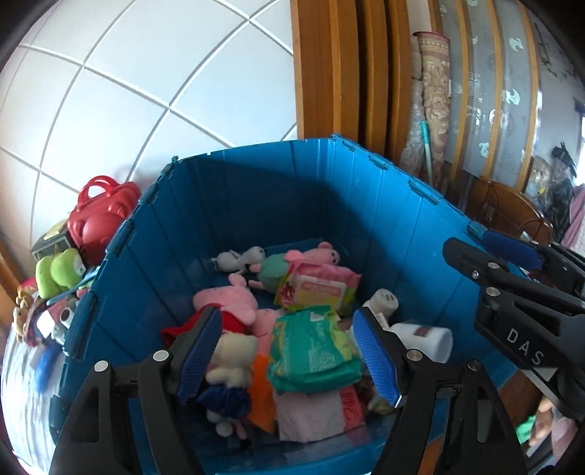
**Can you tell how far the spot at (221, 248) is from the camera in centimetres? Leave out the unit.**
61.9

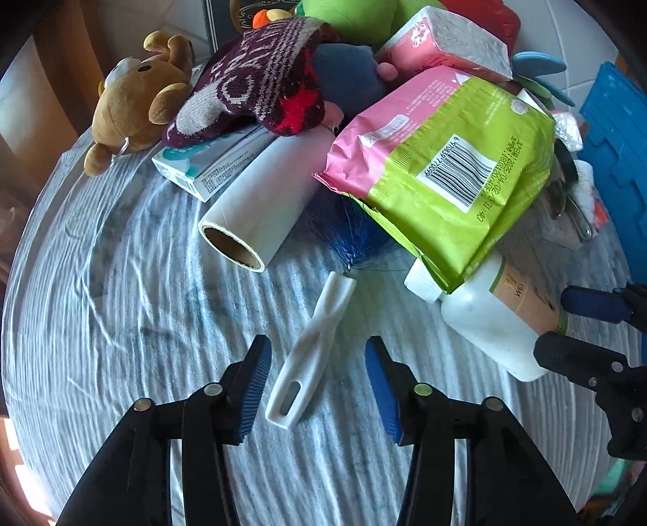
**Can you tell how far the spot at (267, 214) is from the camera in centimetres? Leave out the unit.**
14.1

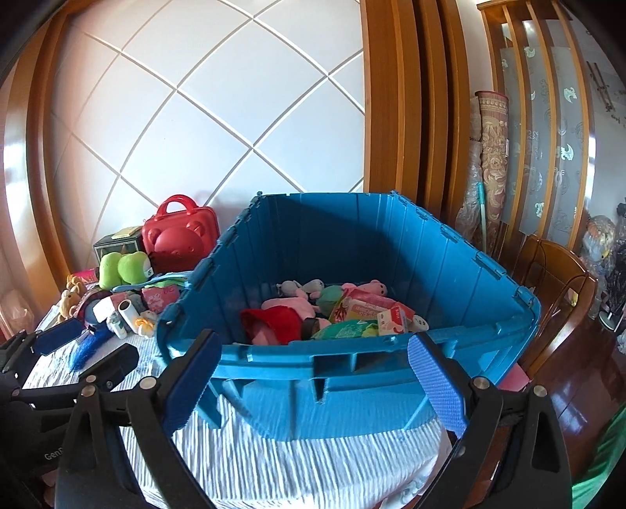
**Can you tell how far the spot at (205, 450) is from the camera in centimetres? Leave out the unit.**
30.6

